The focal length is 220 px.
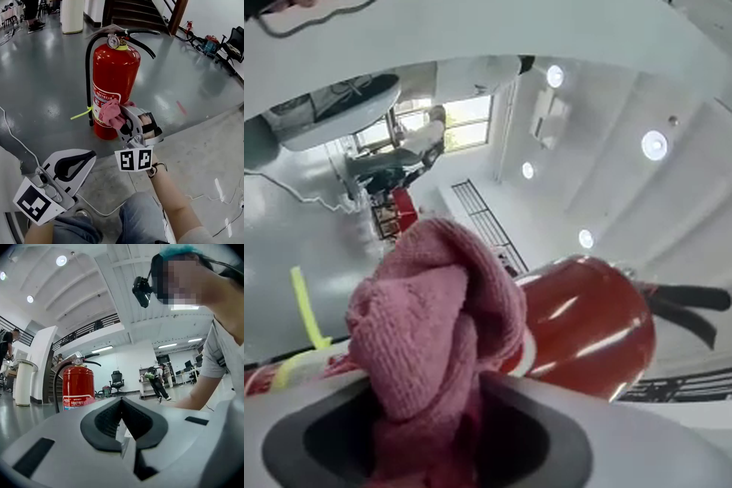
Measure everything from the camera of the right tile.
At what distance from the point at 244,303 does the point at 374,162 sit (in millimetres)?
2836

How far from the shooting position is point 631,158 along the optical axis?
5218 millimetres

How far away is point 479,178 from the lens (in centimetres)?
970.1

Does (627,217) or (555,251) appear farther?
(555,251)

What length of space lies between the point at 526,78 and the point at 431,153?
6.330m

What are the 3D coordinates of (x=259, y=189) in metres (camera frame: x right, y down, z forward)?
(-0.494, -0.137, 0.333)

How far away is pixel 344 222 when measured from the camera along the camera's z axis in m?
1.161

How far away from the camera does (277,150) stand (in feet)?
1.501

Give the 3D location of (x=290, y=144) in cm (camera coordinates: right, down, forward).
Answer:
(-55.4, -31.0, 47.0)

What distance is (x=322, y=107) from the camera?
0.436 meters

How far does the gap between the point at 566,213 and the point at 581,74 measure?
4259 mm

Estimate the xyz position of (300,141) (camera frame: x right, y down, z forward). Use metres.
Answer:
(-0.520, -0.314, 0.480)

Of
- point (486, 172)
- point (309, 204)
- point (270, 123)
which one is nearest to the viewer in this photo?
point (270, 123)

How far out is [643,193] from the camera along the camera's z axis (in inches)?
205.33

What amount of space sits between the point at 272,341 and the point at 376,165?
9.316ft

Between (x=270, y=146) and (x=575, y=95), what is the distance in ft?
24.400

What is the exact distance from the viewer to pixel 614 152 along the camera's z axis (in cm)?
557.6

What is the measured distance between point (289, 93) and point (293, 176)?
1.452 ft

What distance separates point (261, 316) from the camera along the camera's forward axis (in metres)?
0.239

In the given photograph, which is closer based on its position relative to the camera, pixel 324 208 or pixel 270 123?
pixel 270 123

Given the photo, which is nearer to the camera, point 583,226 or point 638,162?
point 638,162

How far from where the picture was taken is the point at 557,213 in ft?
26.467

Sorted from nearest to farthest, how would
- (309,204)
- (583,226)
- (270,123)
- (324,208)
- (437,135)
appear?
(270,123) < (309,204) < (324,208) < (437,135) < (583,226)
